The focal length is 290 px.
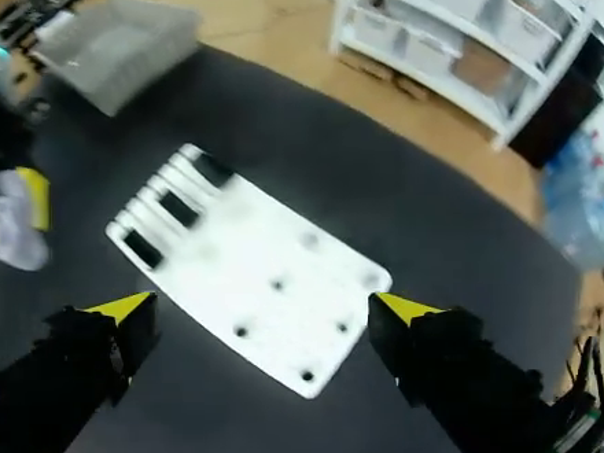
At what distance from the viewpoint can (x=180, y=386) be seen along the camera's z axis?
9.91 inches

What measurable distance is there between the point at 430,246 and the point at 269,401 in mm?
251

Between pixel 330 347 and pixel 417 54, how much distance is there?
4.919 feet

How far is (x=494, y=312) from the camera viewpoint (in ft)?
1.00

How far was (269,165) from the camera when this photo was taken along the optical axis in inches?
13.82

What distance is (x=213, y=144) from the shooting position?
355 millimetres

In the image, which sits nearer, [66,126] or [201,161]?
[201,161]

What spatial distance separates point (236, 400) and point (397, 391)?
0.554ft

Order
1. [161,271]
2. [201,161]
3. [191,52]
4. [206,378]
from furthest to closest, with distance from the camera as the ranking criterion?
[191,52]
[201,161]
[161,271]
[206,378]

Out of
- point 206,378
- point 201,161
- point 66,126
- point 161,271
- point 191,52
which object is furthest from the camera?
point 191,52

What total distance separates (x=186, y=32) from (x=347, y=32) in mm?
1367

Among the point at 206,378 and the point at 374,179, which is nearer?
the point at 206,378

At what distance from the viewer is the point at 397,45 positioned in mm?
1327

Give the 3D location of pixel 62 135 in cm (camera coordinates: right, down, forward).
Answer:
(-39.3, -14.1, 34.0)

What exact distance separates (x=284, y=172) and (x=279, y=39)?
1.64m

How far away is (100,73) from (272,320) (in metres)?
0.53

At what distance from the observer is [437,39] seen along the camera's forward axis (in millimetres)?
1101

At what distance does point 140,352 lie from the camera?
82 millimetres

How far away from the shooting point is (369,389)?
268 mm

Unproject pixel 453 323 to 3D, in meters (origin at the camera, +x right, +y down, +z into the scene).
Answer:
(0.046, 0.030, 0.076)

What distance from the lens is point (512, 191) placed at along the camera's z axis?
1295mm

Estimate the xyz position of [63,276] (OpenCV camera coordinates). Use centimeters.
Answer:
(-29.5, 7.4, 27.1)

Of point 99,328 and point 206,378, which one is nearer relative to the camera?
point 99,328
